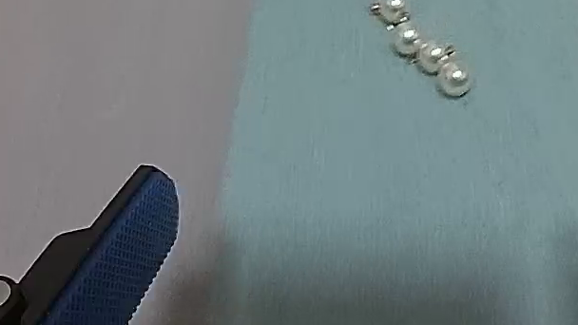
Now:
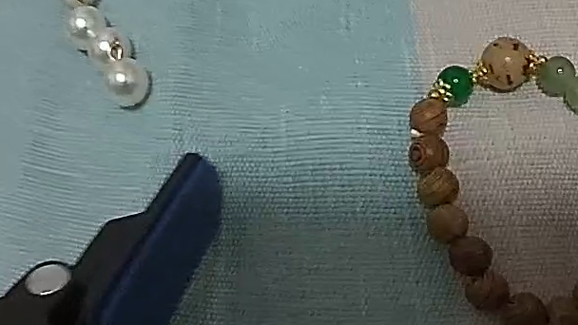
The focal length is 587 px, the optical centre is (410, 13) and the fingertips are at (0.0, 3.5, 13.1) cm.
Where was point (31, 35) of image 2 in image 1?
[347, 38]
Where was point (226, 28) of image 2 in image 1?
[514, 42]
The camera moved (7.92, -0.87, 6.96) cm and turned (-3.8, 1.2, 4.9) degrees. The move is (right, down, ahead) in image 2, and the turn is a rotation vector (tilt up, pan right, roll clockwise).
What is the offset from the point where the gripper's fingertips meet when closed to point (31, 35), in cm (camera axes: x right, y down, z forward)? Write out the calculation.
Same point in image 1: (347, 38)
Lens distortion: too large to triangulate
Estimated depth ≈ 13.7 cm
Right of the camera ≈ -10.4 cm
Down from the camera ≈ 0.6 cm
Offset = (right, down, depth) − fingertips = (-10.4, 0.6, 13.7) − (0.0, 3.5, 13.1) = (-10.4, -2.9, 0.6) cm
Between the fingers? no
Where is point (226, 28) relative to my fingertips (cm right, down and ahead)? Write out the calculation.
Same point in image 1: (514, 42)
Lens distortion: small
Without the rotation = (514, 42) rotated by (3.8, -1.2, -4.9) degrees = (502, -5)
Disparity in x = 502 − 226 = 276 px
Pixels from centre = 502 − 410 = 92 px
Depth = (focal length × move right − pixels from centre × move ahead) ÷ disparity = (587 × 7.92 − 92 × 6.96) ÷ 276 = (4649.04 − 640.32) ÷ 276 = 4008.72 ÷ 276 = 14.5 cm
Right of the camera ≈ -4.7 cm
Down from the camera ≈ 0.4 cm
Offset = (right, down, depth) − fingertips = (-4.7, 0.4, 14.5) − (0.0, 3.5, 13.1) = (-4.7, -3.1, 1.4) cm
Between the fingers? no
